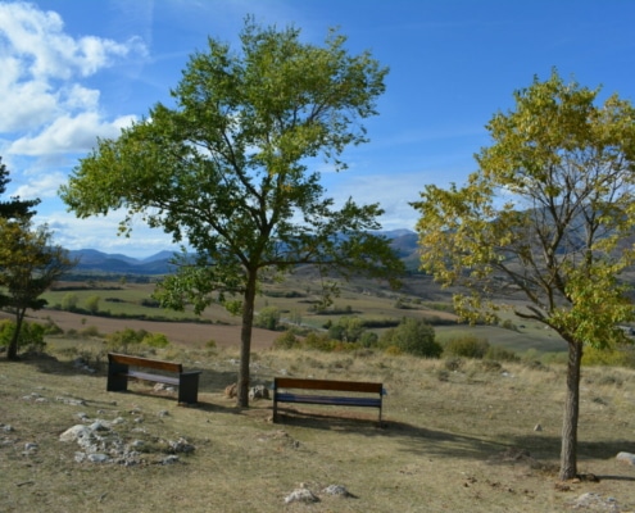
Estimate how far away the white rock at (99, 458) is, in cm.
821.9
